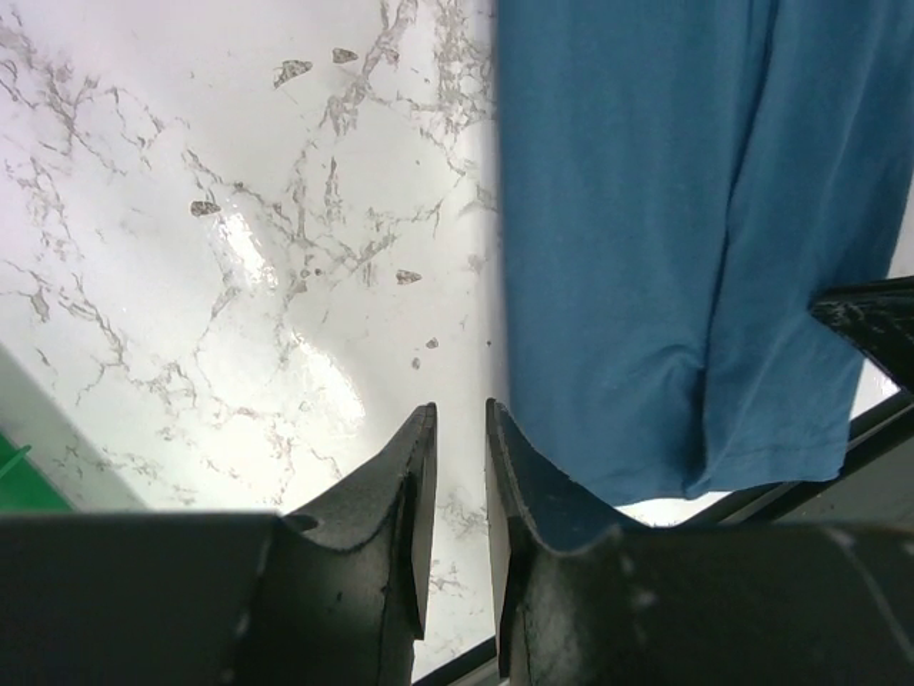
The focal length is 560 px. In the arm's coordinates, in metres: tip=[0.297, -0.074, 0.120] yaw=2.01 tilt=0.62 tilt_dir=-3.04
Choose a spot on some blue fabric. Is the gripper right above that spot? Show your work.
Blue fabric: pixel (706, 153)
Going straight down, the gripper lands at: (405, 316)
Error right in the picture ≈ 0.141 m
Error up in the picture ≈ 0.071 m
Picture right, in the arm's axes = (cos(yaw), sin(yaw)) = (cos(2.01), sin(2.01)) = (-0.425, 0.905)
Picture up, in the arm's axes = (-sin(yaw), cos(yaw)) = (-0.905, -0.425)
Move = error right × picture right + error up × picture up = 0.141 × (-0.425, 0.905) + 0.071 × (-0.905, -0.425) = (-0.124, 0.097) m
Target = tip + move = (0.297, -0.074) + (-0.124, 0.097) = (0.173, 0.023) m
Distance to move = √((-0.124)² + 0.097²) = 0.157 m
Lined up (within 0.02 m)? 0.157 ≥ 0.02, so no
